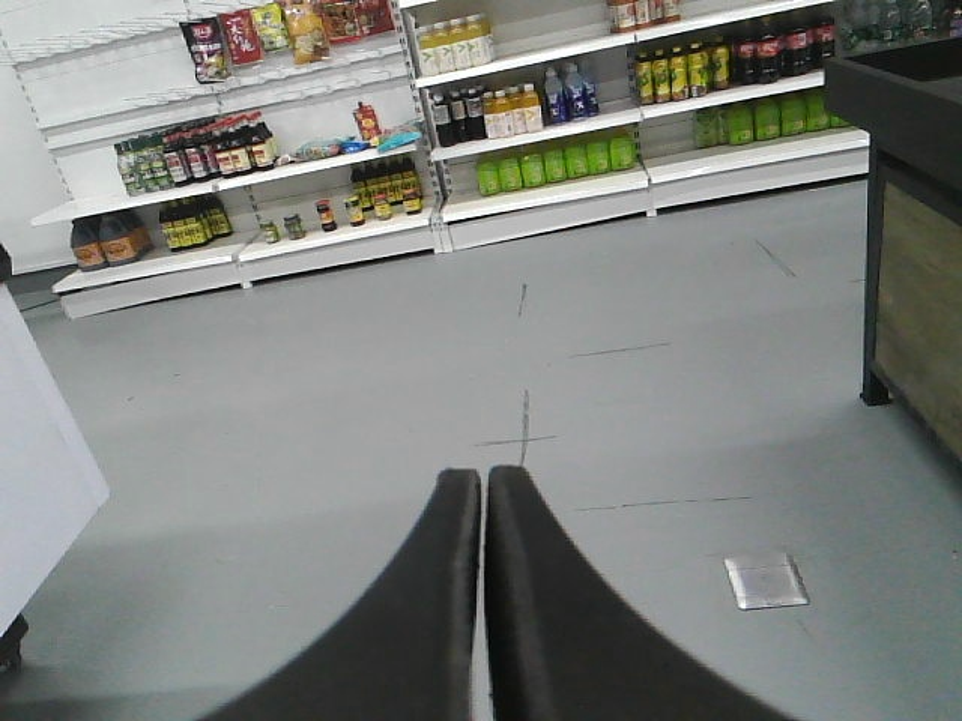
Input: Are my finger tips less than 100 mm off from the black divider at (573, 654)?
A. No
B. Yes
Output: B
